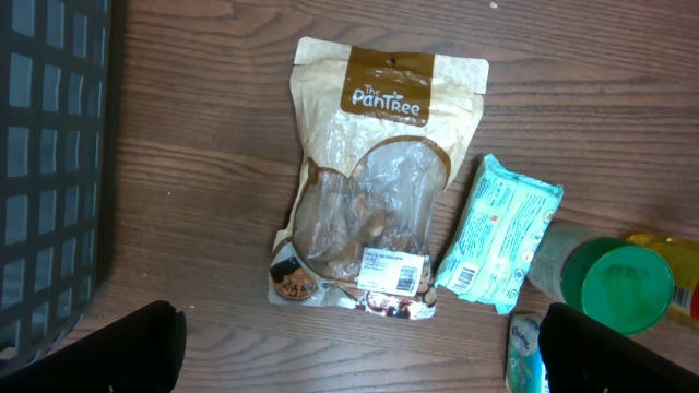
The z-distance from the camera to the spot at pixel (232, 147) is 30 cm.
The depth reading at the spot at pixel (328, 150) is 27 cm.
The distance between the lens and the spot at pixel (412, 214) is 28 cm.
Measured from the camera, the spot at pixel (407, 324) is 33 cm away.
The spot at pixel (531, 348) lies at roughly 30 cm from the camera.
